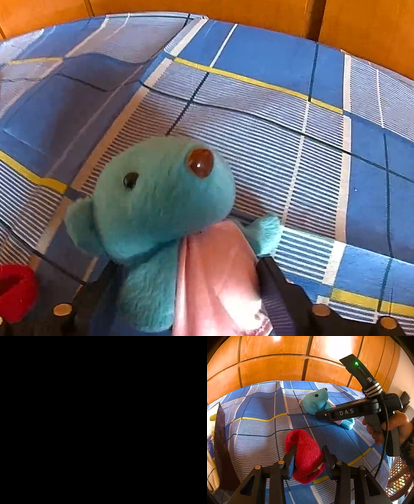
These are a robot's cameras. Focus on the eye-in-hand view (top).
the blue checked bedspread located at (379, 161) camera distance: 17.0 centimeters
depth to the toy bear located at (164, 218): 8.5 centimeters
depth to the spot at pixel (32, 30): 43.0 centimeters
distance camera to the spot at pixel (76, 275): 12.2 centimeters
the spot at pixel (203, 303) depth value: 8.0 centimeters
depth to the spot at pixel (310, 304): 7.4 centimeters
viewer distance to the spot at pixel (44, 194): 15.3 centimeters
the spot at pixel (66, 5) depth: 36.1 centimeters
